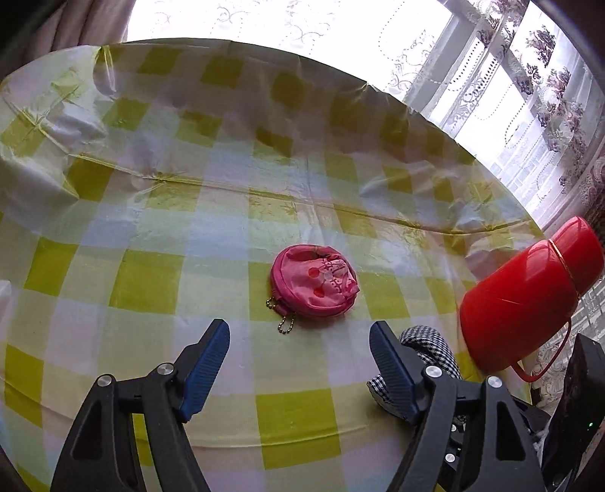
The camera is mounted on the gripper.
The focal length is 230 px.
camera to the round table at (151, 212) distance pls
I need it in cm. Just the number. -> 20
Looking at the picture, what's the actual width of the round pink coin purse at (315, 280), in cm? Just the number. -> 7
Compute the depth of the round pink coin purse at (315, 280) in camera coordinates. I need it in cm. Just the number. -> 19
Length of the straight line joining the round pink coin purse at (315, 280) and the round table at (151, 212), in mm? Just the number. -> 172
